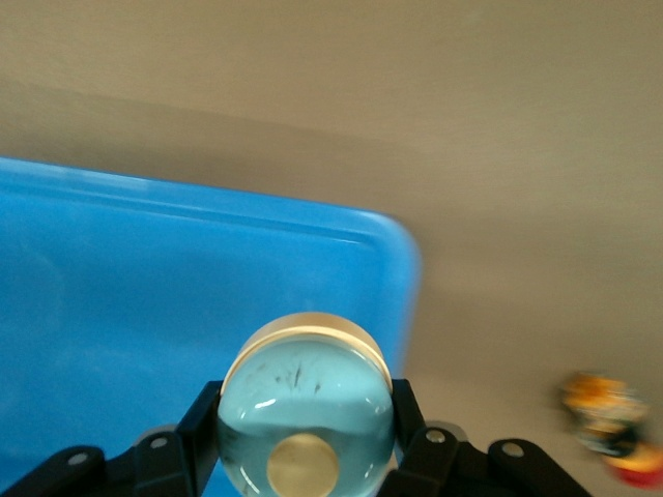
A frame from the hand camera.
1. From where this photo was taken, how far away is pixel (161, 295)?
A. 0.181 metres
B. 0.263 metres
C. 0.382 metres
B
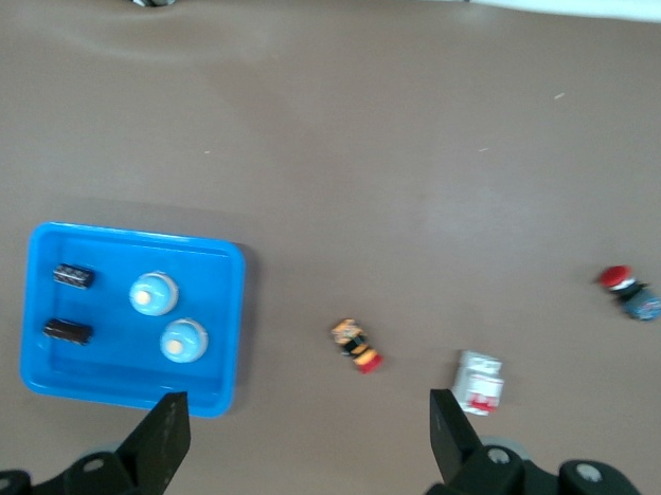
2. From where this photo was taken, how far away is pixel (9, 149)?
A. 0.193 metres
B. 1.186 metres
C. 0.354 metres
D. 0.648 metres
D
